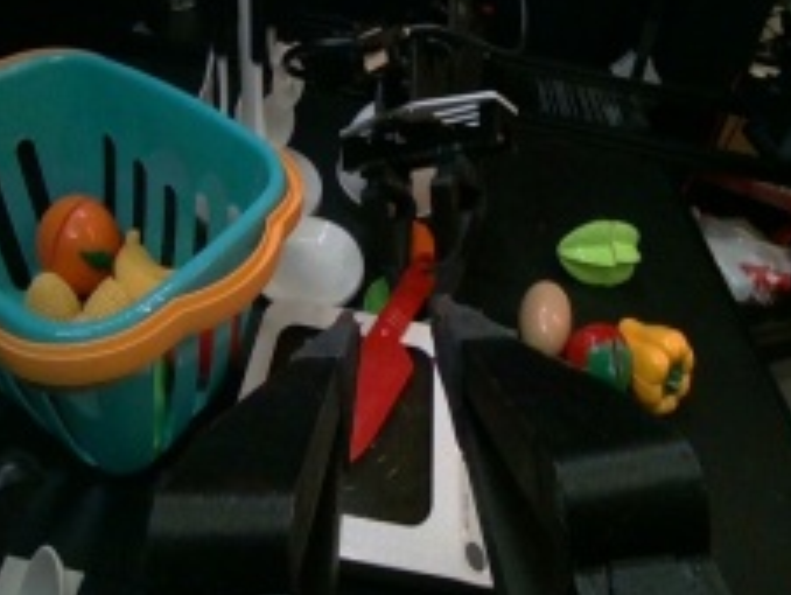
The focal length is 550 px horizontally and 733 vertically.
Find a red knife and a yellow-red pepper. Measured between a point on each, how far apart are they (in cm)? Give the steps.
Red knife: at (386, 365), depth ≈ 39.7 cm
Yellow-red pepper: at (663, 358), depth ≈ 44.3 cm
Difference across the image ≈ 22.5 cm
Depth difference = 44.3 − 39.7 = 4.6 cm
Distance = √(difference across the image² + depth difference²) = √(22.5² + 4.6²) = 23.0 cm
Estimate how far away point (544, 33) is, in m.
1.014
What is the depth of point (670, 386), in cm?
45.0
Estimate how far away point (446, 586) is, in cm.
32.0
